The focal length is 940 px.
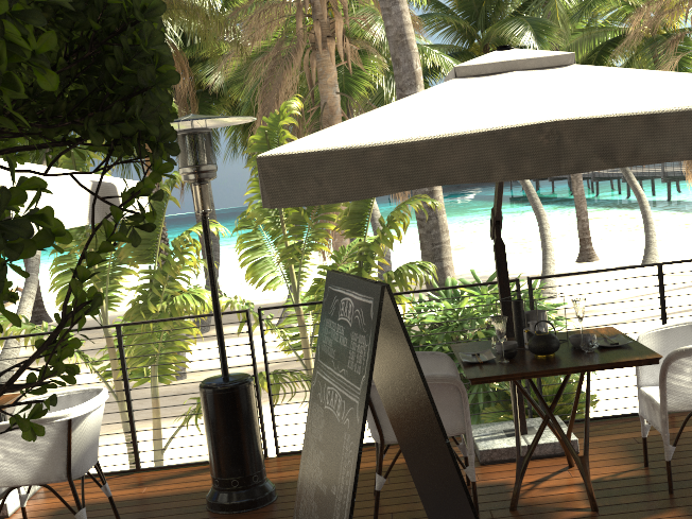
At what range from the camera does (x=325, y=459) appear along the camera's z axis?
11.2 ft

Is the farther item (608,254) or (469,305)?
(608,254)

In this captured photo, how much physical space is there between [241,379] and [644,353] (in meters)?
2.15

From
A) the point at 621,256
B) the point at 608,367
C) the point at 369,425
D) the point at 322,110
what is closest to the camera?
the point at 608,367

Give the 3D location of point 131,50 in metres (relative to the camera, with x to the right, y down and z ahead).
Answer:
(-0.25, -0.24, 1.09)

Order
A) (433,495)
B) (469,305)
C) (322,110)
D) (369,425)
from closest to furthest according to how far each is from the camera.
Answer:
(433,495) → (369,425) → (469,305) → (322,110)

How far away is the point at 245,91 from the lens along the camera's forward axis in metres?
30.6

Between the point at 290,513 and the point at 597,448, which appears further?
the point at 597,448

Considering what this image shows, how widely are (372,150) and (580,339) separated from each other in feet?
5.69

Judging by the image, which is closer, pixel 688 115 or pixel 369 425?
pixel 688 115

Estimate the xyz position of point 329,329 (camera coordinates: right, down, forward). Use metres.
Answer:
(-0.06, 0.27, 3.59)

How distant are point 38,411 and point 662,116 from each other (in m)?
3.03

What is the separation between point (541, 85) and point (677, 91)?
23.8 inches

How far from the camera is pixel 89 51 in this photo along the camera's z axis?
110cm

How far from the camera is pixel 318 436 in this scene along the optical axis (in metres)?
3.54

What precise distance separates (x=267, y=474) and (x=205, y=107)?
2707 cm

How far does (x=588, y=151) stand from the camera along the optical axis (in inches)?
145

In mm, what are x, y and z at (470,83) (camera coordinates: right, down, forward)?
(588, -829, 4440)

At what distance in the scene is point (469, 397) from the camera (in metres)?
10.2

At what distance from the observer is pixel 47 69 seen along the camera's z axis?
712 mm

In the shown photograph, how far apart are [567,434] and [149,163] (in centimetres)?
1524

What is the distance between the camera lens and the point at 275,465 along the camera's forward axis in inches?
235

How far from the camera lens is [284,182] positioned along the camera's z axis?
3.71 metres
